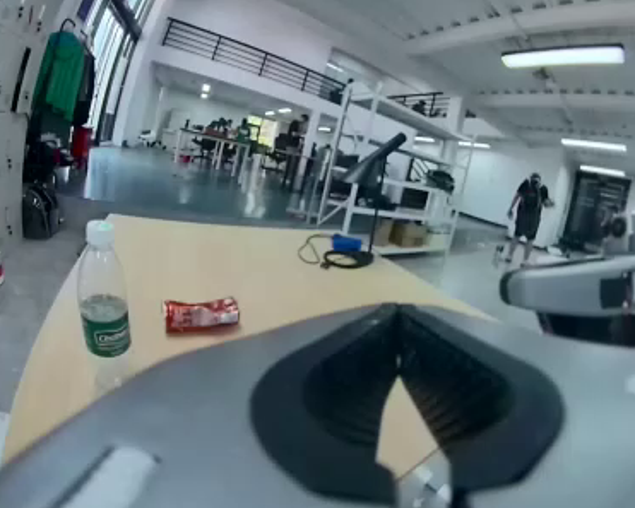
In this picture, how far from the camera is the spot at (373, 12)? Use m. Format: JSON
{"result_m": 1.87}
Along the viewing direction, how far away is the spot at (442, 293)? Use m. Format: JSON
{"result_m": 0.82}
What is the distance between the camera and the spot at (384, 223)? Use m. Format: JSON
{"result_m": 2.93}
Compute the depth of the spot at (486, 127) in camera coordinates. Use m. Format: JSON
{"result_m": 3.47}
Which sits closer to the camera, the spot at (233, 19) or the spot at (625, 180), in this frame? Format: JSON
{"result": "spot at (625, 180)"}
The spot at (492, 173) from the spot at (233, 19), distance? Use m. Format: JSON
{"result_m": 5.99}
